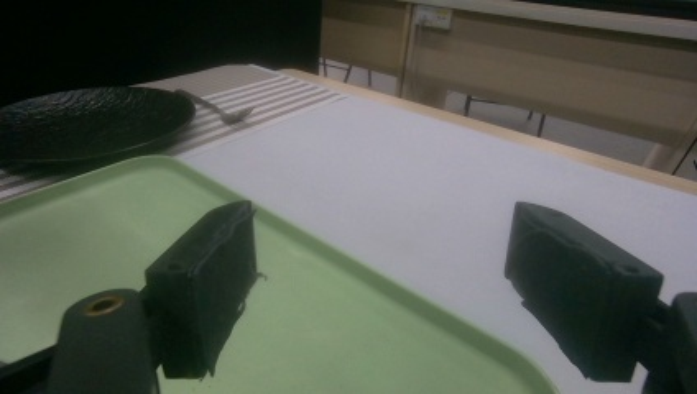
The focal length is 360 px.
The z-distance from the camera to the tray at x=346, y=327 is 8.1 inches.
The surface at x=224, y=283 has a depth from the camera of 2.9 inches.
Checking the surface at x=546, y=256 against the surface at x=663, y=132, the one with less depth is the surface at x=546, y=256.
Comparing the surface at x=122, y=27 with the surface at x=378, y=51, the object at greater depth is the surface at x=378, y=51.
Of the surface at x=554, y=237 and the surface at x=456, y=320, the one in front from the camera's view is the surface at x=554, y=237.
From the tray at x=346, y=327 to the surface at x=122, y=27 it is 24.9 inches.
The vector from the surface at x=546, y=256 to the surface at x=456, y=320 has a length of 5.2 inches.
